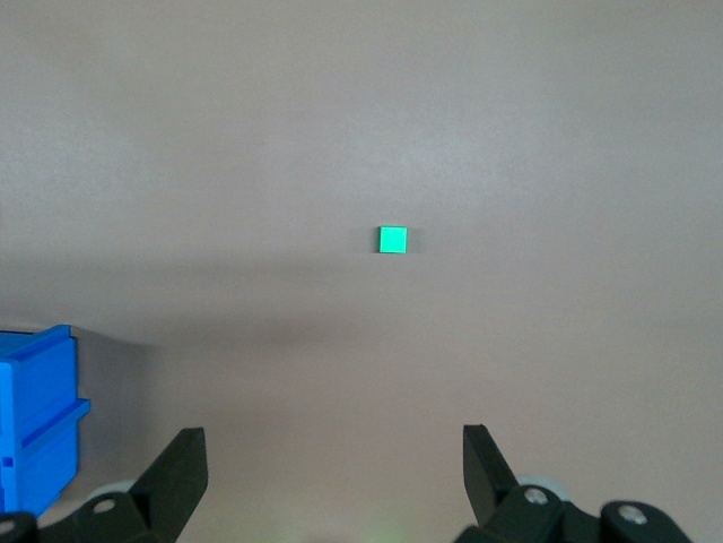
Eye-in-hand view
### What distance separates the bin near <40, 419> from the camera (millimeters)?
573 millimeters.

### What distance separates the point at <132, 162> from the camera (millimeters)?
615 millimeters.

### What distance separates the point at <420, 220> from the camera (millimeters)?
634 millimeters.

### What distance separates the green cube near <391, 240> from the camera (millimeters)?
606 millimeters.

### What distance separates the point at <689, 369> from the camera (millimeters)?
674 millimeters.

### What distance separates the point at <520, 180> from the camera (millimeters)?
627 millimeters.

